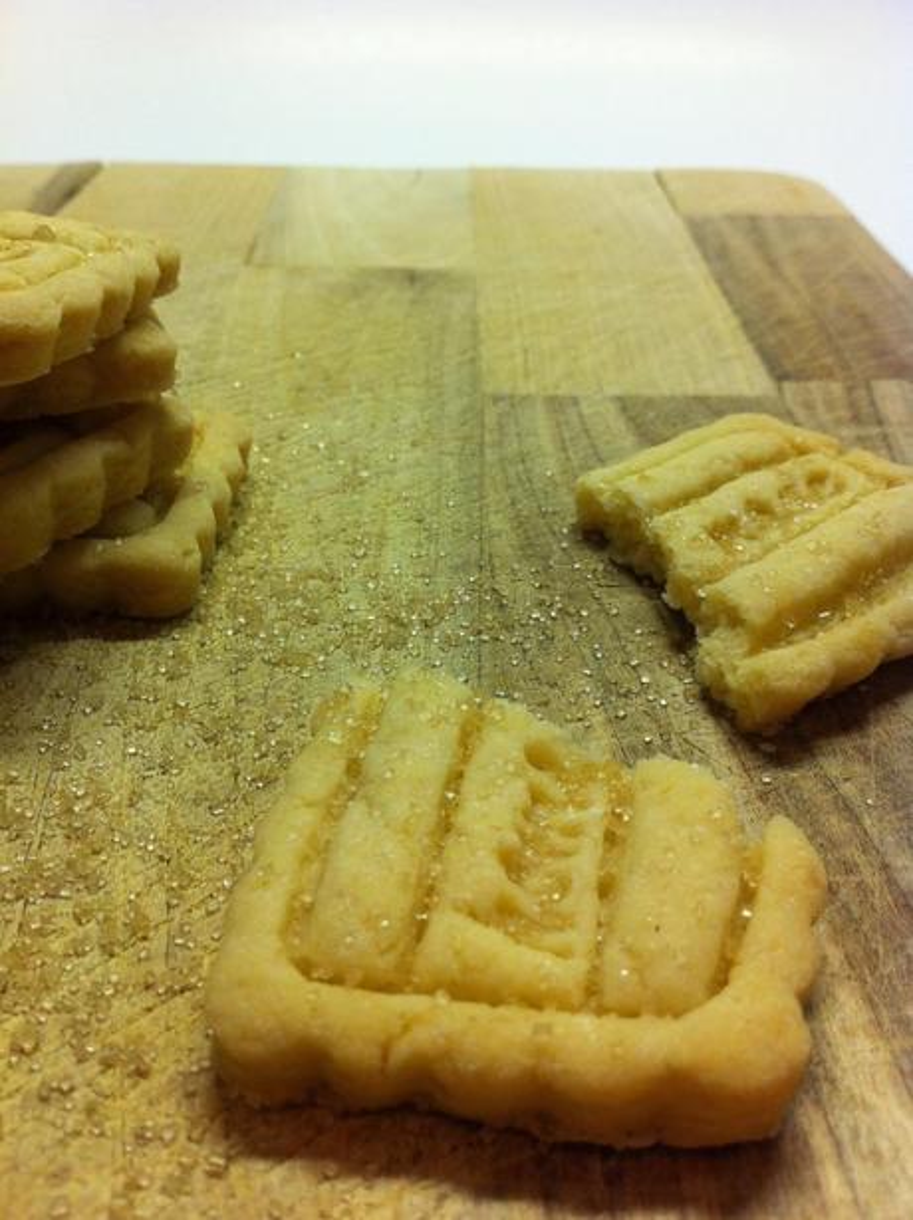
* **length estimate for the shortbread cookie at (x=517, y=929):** 0.060 meters
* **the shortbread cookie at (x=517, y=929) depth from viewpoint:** 0.198 meters
